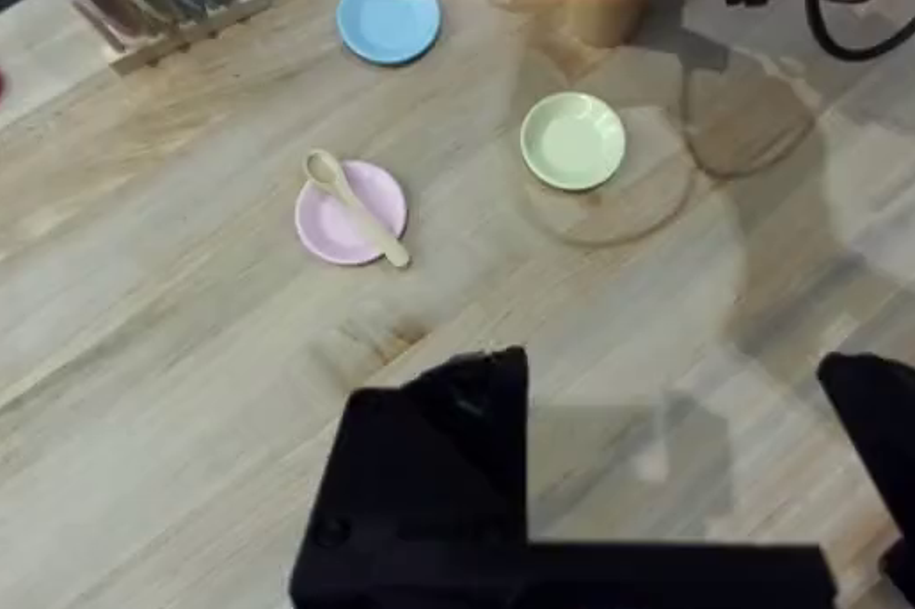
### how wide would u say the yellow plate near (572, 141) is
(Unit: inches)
3.2 in

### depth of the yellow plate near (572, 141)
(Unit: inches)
19.5 in

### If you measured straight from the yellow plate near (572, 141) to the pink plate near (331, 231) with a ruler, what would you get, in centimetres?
19.3 cm

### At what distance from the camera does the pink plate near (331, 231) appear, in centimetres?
47.1 cm

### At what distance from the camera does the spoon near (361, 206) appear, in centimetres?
47.2 cm

